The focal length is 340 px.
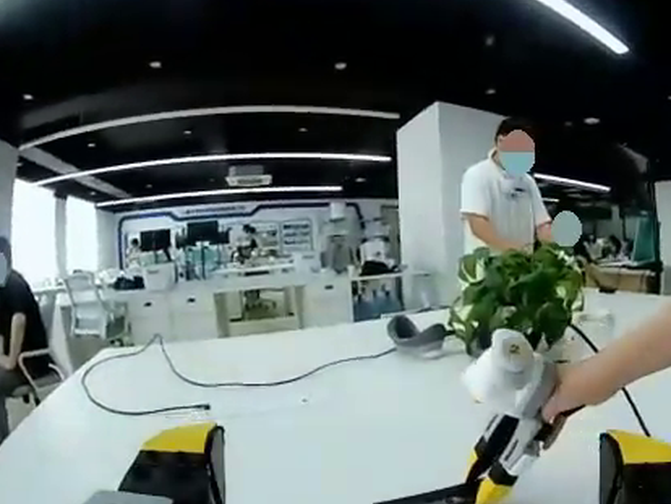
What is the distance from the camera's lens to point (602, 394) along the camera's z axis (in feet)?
0.695

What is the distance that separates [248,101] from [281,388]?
3.216 meters

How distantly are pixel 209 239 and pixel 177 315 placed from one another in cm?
285.4

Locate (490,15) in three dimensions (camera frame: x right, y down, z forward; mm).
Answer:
(979, -1727, 1835)

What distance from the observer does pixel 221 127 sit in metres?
3.869

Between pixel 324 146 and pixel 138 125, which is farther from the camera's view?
pixel 324 146

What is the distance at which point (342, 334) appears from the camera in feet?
3.571

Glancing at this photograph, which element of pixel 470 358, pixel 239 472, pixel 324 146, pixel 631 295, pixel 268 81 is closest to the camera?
pixel 239 472

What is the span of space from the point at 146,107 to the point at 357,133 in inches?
108.97

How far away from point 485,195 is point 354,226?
3.928m

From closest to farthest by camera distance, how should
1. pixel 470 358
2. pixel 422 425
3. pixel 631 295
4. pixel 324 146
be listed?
pixel 422 425 → pixel 470 358 → pixel 631 295 → pixel 324 146

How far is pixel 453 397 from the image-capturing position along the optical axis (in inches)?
22.10

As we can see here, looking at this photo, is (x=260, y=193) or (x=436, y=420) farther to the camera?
(x=260, y=193)

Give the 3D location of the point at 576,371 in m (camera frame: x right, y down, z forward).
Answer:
(0.208, 0.108, 0.234)

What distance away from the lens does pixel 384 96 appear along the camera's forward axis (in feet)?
10.734

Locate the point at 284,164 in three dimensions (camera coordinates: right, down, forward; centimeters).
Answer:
(-86.1, -139.0, 537.4)

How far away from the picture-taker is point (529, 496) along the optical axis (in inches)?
10.43

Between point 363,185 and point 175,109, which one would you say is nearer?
point 175,109

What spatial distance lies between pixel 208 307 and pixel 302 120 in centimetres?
250.9

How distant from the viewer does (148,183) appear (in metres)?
4.997

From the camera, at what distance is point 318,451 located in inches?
17.45

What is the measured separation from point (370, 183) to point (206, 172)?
2.653 meters

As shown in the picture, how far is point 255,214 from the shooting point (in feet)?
17.249
